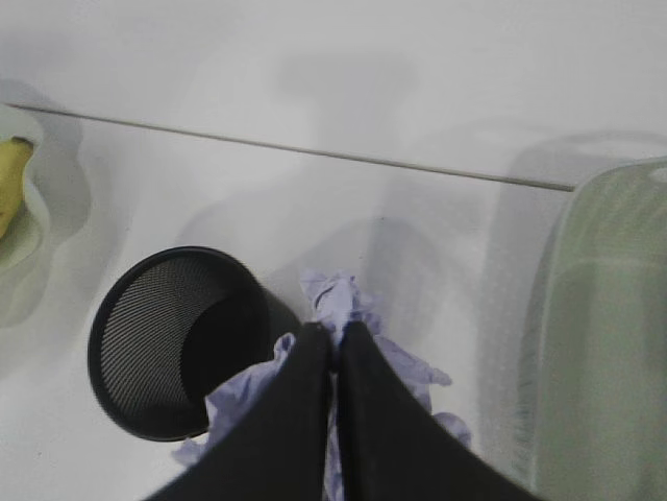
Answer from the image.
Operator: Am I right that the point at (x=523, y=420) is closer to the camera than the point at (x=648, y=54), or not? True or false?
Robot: True
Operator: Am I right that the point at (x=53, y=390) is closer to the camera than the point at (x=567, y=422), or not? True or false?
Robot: False
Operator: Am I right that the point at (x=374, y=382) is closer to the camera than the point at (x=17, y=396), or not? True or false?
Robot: True
